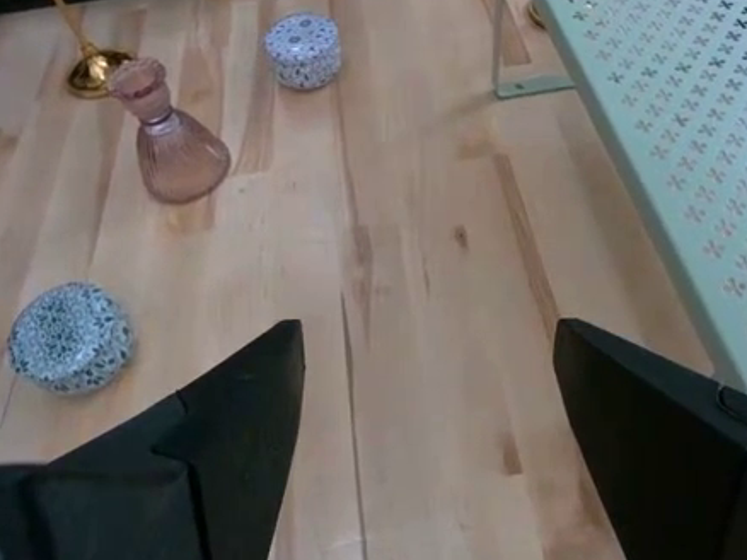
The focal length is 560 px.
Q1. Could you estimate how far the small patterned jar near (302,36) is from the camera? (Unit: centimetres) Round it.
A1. Measured from the camera, the small patterned jar near (302,36) is 45 centimetres away.

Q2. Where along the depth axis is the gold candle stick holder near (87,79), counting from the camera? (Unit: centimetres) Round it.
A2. Along the camera's viewing axis, the gold candle stick holder near (87,79) is 50 centimetres out.

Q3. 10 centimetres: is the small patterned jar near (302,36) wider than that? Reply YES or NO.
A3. NO

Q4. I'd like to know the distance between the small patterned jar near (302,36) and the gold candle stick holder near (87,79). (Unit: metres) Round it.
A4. Going straight from the small patterned jar near (302,36) to the gold candle stick holder near (87,79) covers 0.21 metres.

